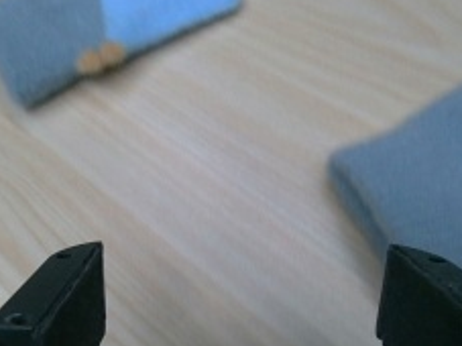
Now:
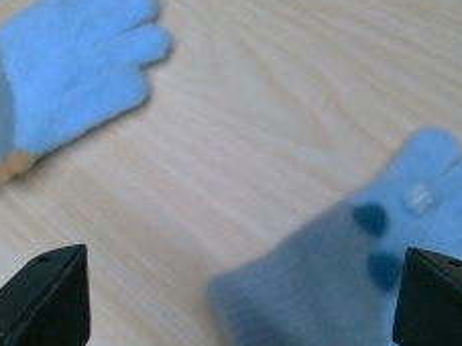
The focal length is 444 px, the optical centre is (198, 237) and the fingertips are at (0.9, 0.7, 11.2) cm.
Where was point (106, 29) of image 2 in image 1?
out of view
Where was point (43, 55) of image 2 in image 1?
out of view
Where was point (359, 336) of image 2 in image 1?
out of view
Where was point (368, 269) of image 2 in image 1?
out of view
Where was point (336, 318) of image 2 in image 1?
out of view
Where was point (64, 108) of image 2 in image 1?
[155, 9]
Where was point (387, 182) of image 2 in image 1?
out of view
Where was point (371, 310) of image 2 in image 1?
out of view
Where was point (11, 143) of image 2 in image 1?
[101, 36]
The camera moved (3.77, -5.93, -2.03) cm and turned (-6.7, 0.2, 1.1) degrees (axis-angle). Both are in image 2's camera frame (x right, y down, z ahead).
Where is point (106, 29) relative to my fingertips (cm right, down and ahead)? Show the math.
Same point in image 1: out of view, so can't triangulate
Estimated depth ≈ 20.5 cm
Right of the camera = (x - centre x) · depth / focal length = (106 - 198) · 20.5 / 444 = -4.2 cm
Down from the camera = (y - centre y) · depth / focal length = (29 - 237) · 20.5 / 444 = -9.6 cm
Offset = (right, down, depth) - fingertips = (-4.2, -9.6, 20.5) - (0.9, 0.7, 11.2) = (-5.1, -10.3, 9.3) cm
Between the fingers? no
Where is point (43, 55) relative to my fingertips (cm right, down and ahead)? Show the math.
Same point in image 1: out of view, so can't triangulate
Estimated depth ≈ 20.1 cm
Right of the camera = (x - centre x) · depth / focal length = (43 - 198) · 20.1 / 444 = -7.0 cm
Down from the camera = (y - centre y) · depth / focal length = (55 - 237) · 20.1 / 444 = -8.2 cm
Offset = (right, down, depth) - fingertips = (-7.0, -8.2, 20.1) - (0.9, 0.7, 11.2) = (-7.9, -8.9, 8.9) cm
Between the fingers? no
